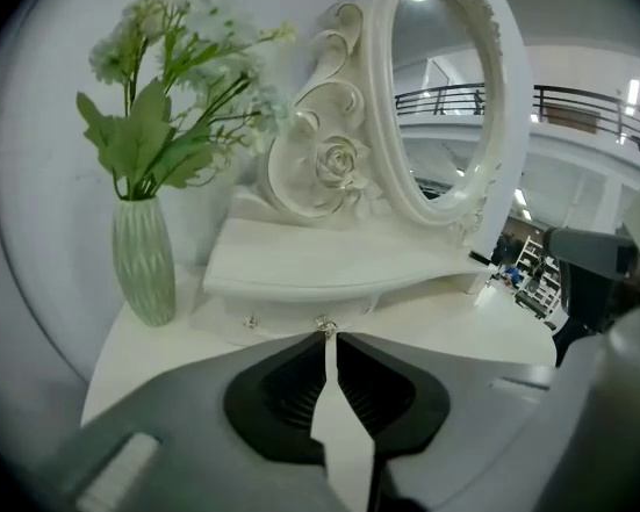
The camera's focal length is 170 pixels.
### In this picture, how far from the camera is the spot at (310,230) (cm)? Just the number.
24.7

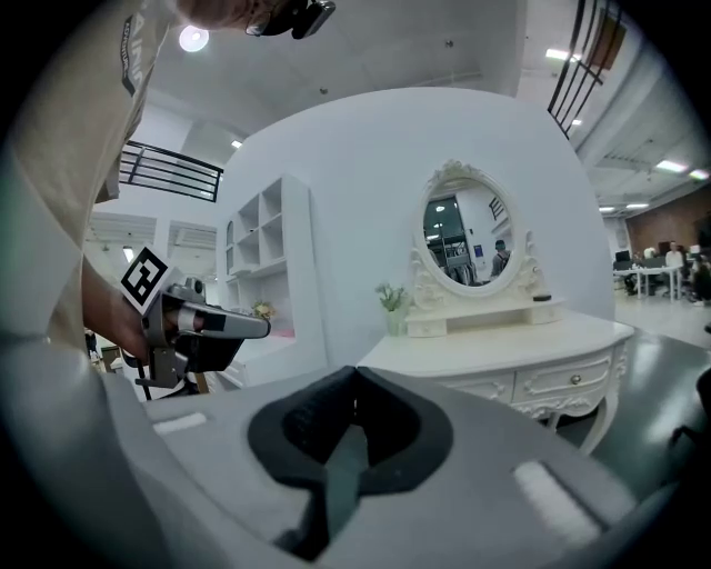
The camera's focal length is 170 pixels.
### In this picture, how far from the camera is the spot at (376,347) (cm)? Just the number.
71.9

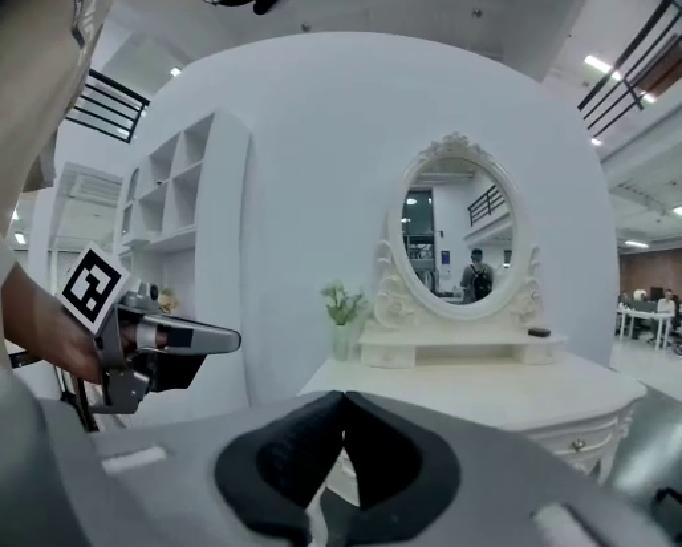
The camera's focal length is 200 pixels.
### In this picture, how far from the camera is the spot at (487,397) (cm)? Just the number.
37.8

